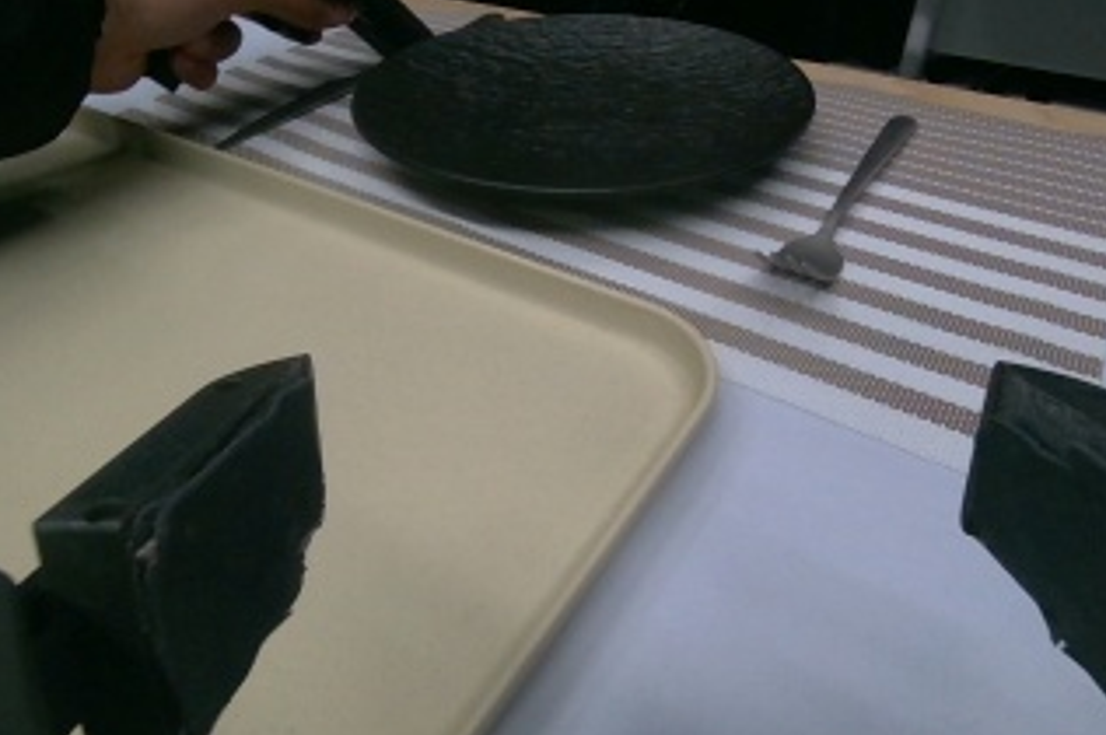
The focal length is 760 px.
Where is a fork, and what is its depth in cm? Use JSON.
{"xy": [810, 260], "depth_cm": 26.6}
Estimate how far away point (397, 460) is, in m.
0.205
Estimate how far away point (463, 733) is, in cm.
14.0
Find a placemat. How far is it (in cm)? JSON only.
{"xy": [985, 225], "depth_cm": 29.6}
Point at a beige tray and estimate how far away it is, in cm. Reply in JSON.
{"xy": [173, 267], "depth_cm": 27.8}
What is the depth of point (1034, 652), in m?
0.162
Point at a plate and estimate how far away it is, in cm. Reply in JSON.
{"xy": [554, 103], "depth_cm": 37.0}
